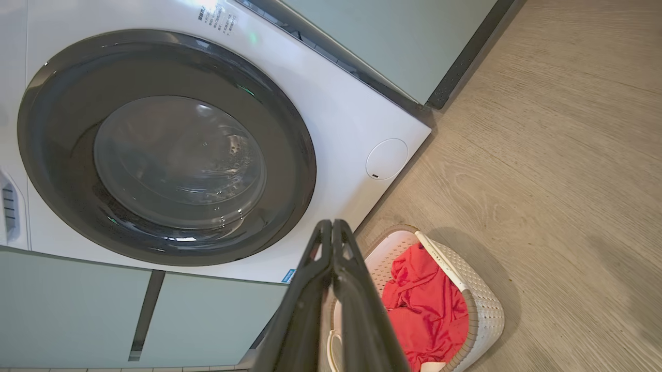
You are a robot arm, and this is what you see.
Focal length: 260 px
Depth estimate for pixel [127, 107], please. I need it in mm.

The camera is 415 millimeters from pixel [127, 107].

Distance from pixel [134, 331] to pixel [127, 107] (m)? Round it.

I'd say 0.71 meters.

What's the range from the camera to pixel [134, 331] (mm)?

The depth is 744 millimeters.

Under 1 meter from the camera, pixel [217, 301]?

Yes

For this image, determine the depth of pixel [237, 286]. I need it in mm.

It's roughly 754 millimeters from the lens.

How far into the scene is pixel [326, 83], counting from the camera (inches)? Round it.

19 inches, roughly.

